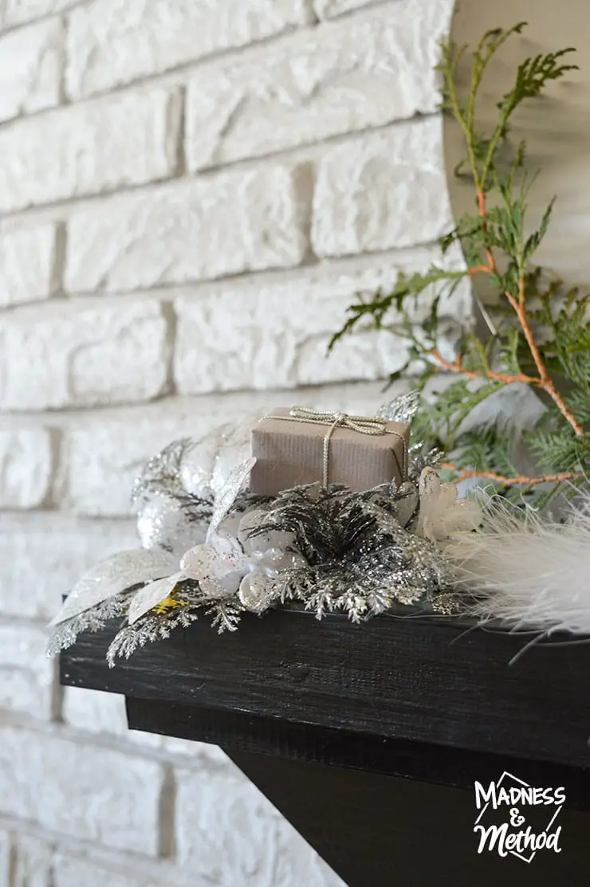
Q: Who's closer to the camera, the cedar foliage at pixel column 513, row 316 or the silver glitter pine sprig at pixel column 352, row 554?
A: The silver glitter pine sprig
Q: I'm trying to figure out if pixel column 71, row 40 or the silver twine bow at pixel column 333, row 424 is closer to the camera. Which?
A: The silver twine bow at pixel column 333, row 424
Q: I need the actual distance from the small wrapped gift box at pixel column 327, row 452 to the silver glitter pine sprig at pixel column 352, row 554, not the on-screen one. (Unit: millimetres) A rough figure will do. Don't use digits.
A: Fifty-six millimetres
